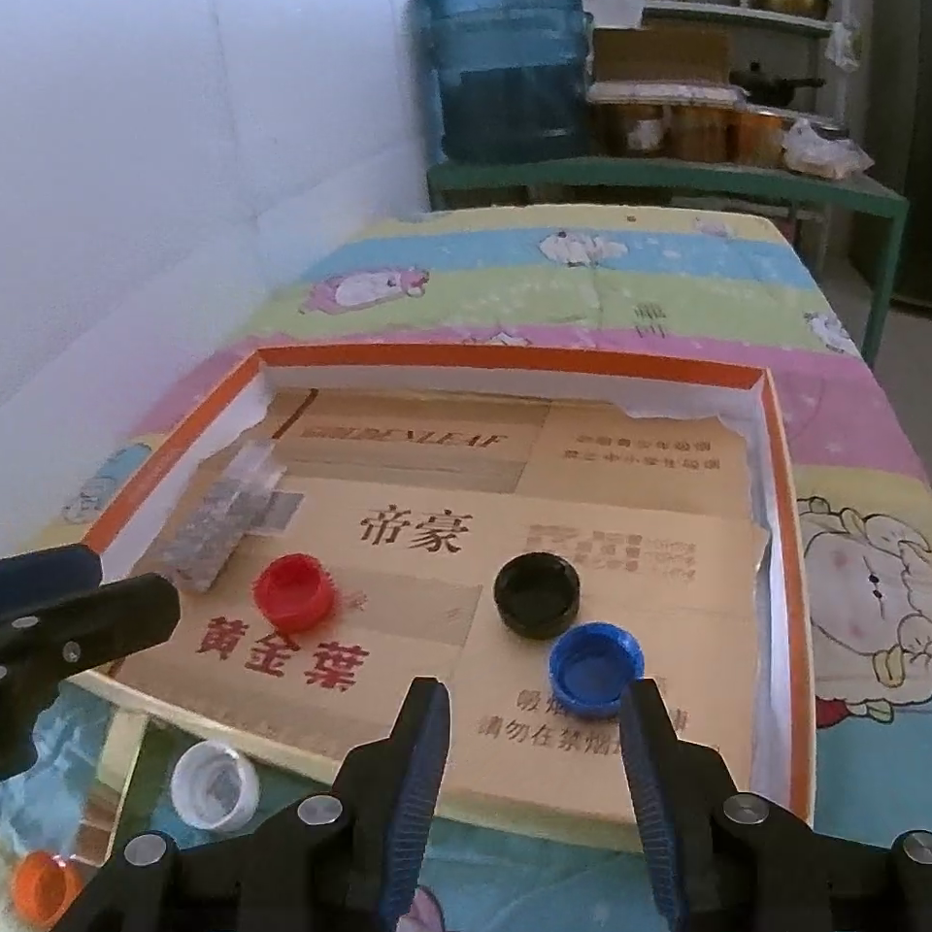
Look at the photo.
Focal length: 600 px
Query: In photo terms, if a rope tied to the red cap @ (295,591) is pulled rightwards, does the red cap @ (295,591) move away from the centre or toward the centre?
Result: Toward the centre.
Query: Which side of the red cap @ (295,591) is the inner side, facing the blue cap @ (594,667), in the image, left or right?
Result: Right.
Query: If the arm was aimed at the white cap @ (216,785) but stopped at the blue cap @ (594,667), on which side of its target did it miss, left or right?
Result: Right.
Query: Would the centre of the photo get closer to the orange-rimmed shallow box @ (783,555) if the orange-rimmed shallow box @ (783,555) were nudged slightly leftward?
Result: Yes.
